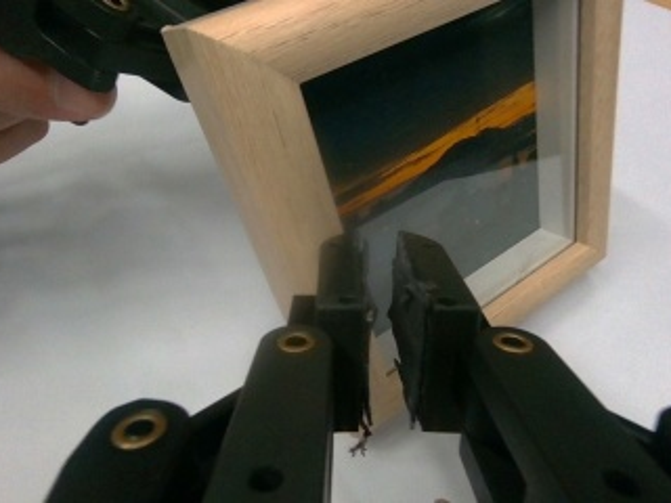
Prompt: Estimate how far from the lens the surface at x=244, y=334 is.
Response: Roughly 0.175 m.

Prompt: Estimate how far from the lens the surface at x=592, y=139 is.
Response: Roughly 0.147 m.

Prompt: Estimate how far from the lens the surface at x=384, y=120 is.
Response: Roughly 0.105 m.

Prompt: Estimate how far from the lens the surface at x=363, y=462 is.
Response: Roughly 0.145 m.

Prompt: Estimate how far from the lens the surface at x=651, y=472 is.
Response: Roughly 0.045 m.

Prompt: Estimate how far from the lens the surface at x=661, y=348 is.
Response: Roughly 0.164 m.

